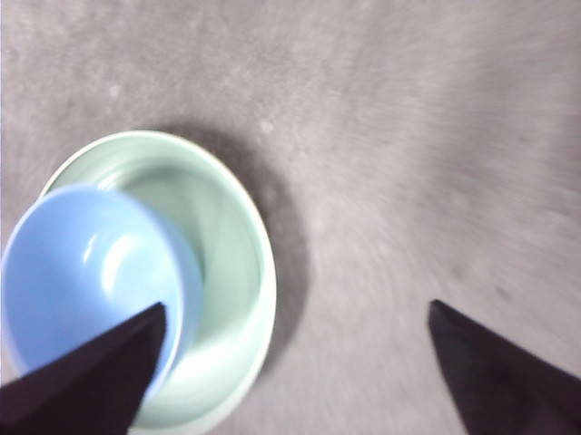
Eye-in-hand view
what is distance of the plate seen at <231, 236> to the camera
Reply in plain English. It's roughly 26 centimetres from the lens.
Which of the two, the point at <509, 286> or the point at <214, 385>, is further from the camera? Reply in plain English. The point at <214, 385>, I'd say.
depth from camera for the bowl seen at <92, 273>
Reply in plain English. 29 centimetres from the camera.
I wonder if the point at <231, 237> is further away from the camera than the point at <456, 99>. Yes or no? Yes
The point at <381, 306> is how far from the camera? Reply in plain English. The camera is 24 centimetres from the point at <381, 306>.
Tell me the distance from the viewpoint to the point at <211, 23>. Reply in plain English. Roughly 27 centimetres.
Checking: how far is the point at <374, 100> from my camera right now? Reply in plain English. Maybe 24 centimetres.
